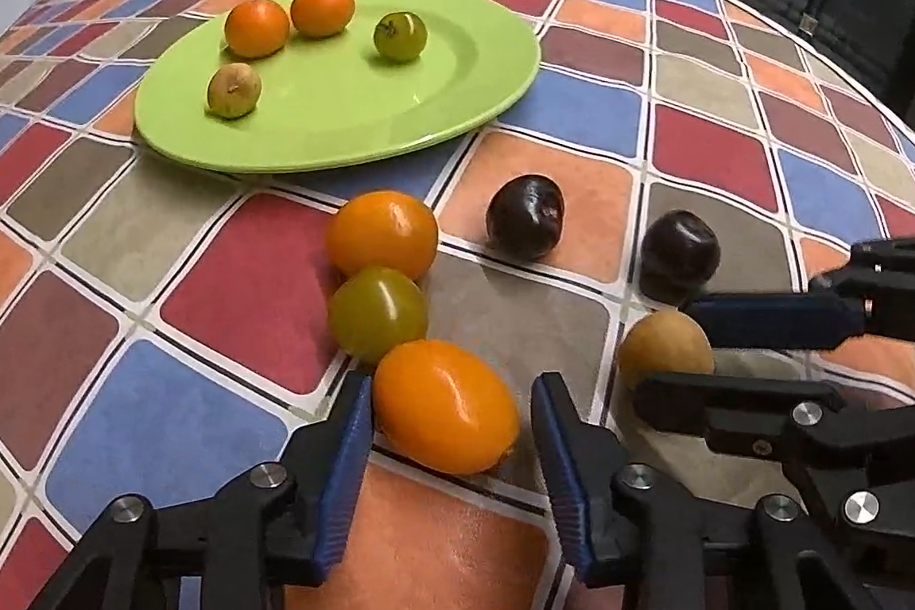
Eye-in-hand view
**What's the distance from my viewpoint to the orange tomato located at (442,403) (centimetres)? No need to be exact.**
From the viewpoint of this photo, the orange tomato located at (442,403) is 11 centimetres away.

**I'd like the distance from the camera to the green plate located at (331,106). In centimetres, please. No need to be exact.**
In camera coordinates, the green plate located at (331,106) has a depth of 22 centimetres.

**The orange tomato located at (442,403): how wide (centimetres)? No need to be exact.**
The orange tomato located at (442,403) is approximately 4 centimetres in width.

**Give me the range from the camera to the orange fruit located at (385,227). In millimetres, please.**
The orange fruit located at (385,227) sits 145 millimetres from the camera.

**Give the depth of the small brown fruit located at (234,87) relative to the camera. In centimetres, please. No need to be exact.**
From the lens, the small brown fruit located at (234,87) is about 20 centimetres away.

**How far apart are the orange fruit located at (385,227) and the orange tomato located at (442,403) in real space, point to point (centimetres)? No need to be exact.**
The straight-line distance between the orange fruit located at (385,227) and the orange tomato located at (442,403) is 6 centimetres.

